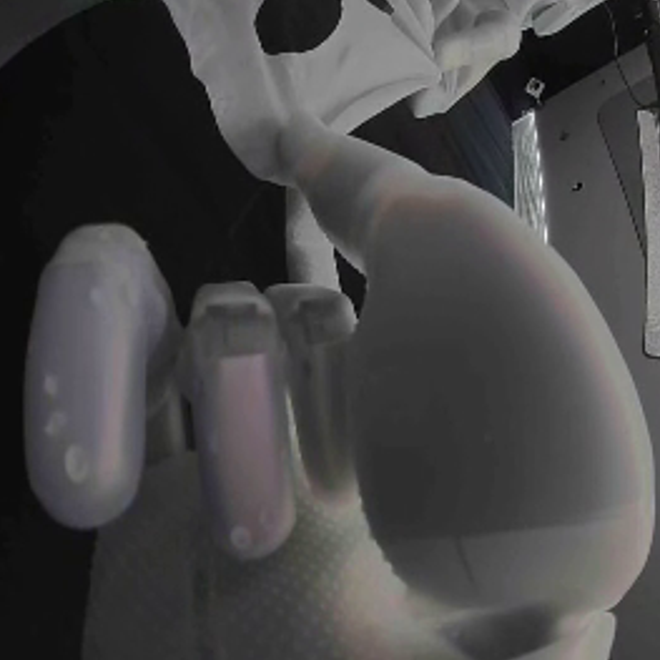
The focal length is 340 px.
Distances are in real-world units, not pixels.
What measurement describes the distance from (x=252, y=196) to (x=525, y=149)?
2.351m

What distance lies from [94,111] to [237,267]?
40.2 centimetres

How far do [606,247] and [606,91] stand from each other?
3.953 feet

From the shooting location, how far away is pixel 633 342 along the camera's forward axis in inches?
40.04

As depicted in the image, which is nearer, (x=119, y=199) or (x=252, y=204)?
(x=119, y=199)

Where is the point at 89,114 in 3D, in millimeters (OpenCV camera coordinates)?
(-488, -309, 516)

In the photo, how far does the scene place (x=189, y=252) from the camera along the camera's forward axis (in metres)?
0.651

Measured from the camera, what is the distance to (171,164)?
2.090 ft

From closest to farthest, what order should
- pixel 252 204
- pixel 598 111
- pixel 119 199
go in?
pixel 119 199, pixel 252 204, pixel 598 111

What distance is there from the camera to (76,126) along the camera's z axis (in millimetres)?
499

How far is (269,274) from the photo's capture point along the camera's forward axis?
30.11 inches

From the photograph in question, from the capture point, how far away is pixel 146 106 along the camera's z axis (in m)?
0.601

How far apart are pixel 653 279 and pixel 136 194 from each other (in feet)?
2.973

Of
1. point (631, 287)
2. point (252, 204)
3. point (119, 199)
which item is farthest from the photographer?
point (631, 287)

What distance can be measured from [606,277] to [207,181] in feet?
5.386

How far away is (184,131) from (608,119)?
238.2cm

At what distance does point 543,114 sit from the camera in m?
2.122

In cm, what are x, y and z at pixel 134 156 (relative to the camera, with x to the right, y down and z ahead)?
(-40.4, -25.9, 58.4)

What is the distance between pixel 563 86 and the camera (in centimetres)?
199.4

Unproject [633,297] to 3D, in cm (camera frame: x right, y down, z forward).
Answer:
(128.9, -5.3, 107.1)

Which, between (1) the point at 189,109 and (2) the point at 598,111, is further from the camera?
(2) the point at 598,111

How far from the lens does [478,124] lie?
70.53 inches
